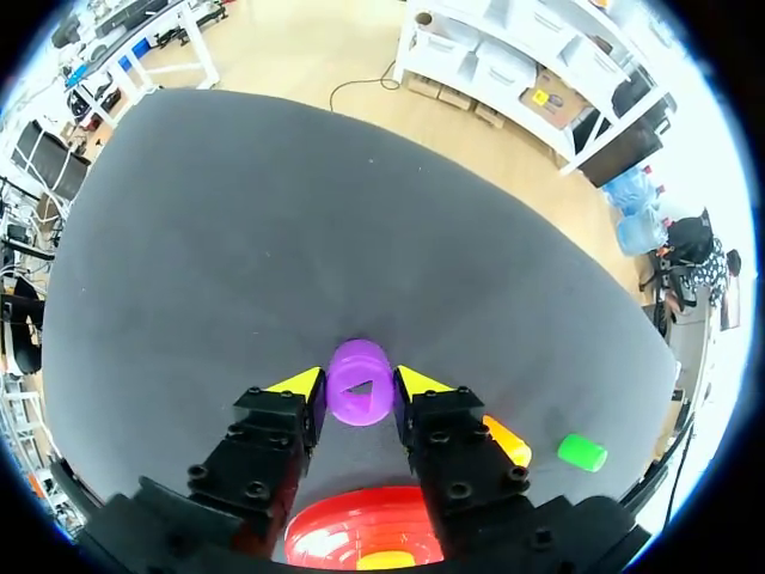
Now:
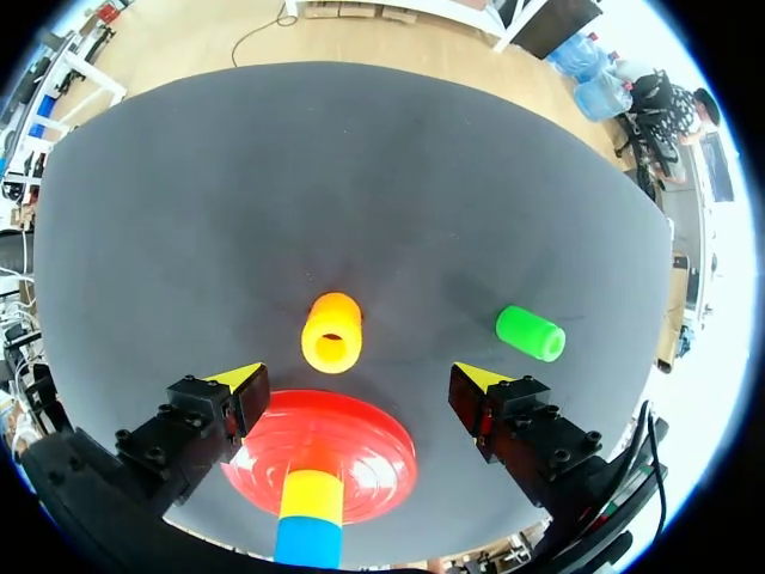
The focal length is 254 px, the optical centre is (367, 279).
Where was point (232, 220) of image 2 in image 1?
[429, 332]
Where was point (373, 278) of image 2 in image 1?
[515, 408]
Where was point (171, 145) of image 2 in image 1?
[365, 204]
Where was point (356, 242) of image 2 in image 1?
[516, 380]
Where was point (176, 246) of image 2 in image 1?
[347, 330]
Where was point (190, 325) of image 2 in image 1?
[331, 416]
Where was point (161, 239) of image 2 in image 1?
[326, 312]
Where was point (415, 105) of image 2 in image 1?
[570, 275]
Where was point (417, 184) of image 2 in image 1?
[559, 342]
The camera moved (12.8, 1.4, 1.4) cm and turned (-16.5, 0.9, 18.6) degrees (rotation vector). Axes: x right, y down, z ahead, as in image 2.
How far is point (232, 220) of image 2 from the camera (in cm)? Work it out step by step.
Match in image 1: (429, 332)
Lens distortion: too large to triangulate
Estimated depth ≈ 14.8 cm
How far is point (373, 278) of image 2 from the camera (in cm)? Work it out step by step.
Match in image 1: (515, 408)
Lens distortion: too large to triangulate
Estimated depth ≈ 15.9 cm
